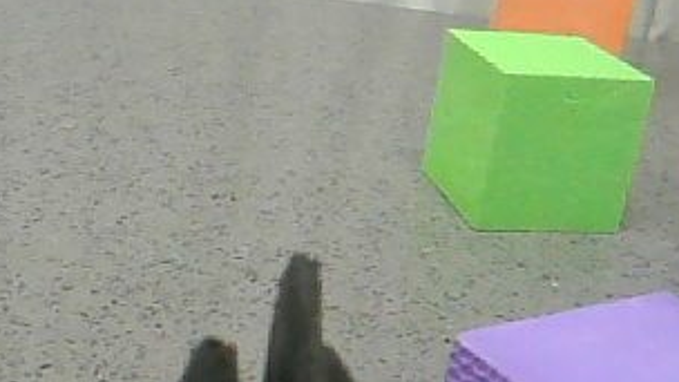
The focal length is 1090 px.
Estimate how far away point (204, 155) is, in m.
0.449
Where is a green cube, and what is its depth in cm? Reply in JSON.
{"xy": [539, 112], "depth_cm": 39.5}
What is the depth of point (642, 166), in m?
0.499
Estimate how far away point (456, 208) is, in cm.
42.4
